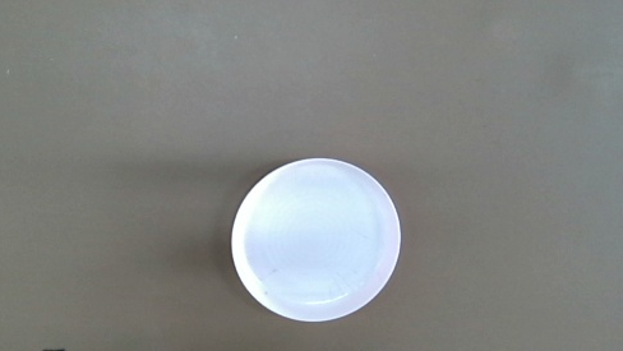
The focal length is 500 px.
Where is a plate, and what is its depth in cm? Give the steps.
Location: (315, 229)
Endpoints: (257, 299), (376, 180)
Size in pixels = sqrt((376 - 257)^2 + (299 - 180)^2) = 168 px
True size ≈ 18.6 cm
Distance from the camera = focal length * true size / size in pixels = 500 * 18.6 / 168 = 55.4 cm
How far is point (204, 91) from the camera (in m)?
0.525
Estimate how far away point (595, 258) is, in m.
0.573
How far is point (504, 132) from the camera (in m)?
0.543
